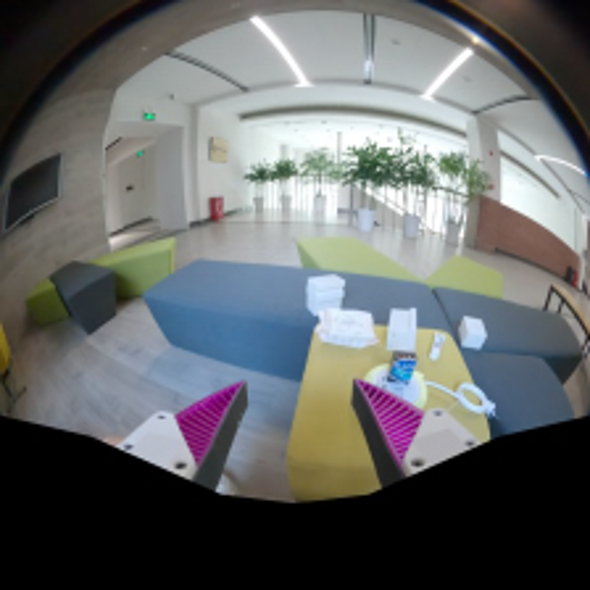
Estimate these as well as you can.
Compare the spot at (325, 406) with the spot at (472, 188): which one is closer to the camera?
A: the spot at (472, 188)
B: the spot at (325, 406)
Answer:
B
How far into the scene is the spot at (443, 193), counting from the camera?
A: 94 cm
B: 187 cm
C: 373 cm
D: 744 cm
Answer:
C
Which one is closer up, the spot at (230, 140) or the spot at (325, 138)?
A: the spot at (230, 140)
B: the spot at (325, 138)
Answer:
A
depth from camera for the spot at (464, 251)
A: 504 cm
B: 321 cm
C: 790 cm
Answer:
B
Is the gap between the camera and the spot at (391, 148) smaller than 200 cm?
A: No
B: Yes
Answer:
A
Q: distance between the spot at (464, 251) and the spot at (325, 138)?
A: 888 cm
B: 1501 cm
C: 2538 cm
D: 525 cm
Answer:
D
